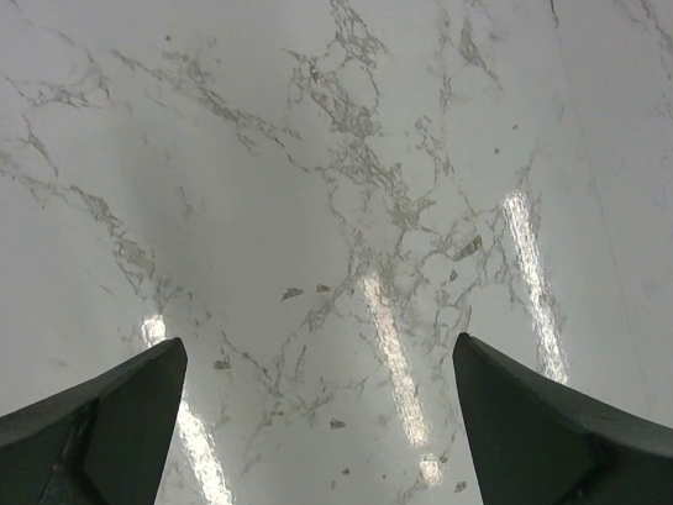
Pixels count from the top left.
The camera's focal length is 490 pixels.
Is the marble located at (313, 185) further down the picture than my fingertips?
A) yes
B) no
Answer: B
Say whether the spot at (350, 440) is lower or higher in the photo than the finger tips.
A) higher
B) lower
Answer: B
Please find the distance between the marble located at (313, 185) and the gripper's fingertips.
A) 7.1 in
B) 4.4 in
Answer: A
